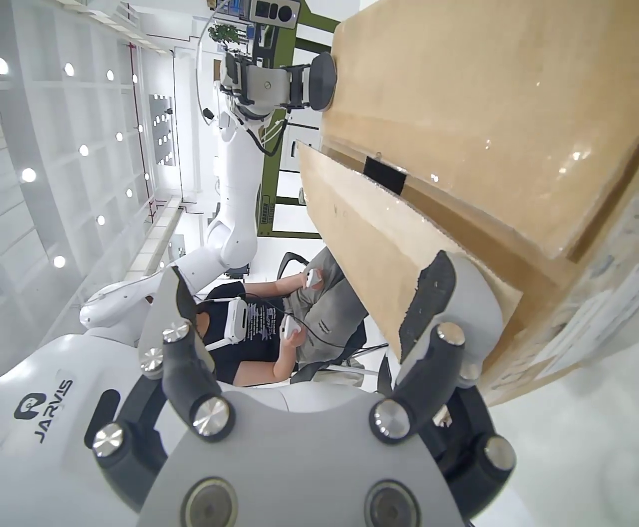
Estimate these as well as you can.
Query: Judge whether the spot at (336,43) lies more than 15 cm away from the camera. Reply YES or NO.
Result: YES
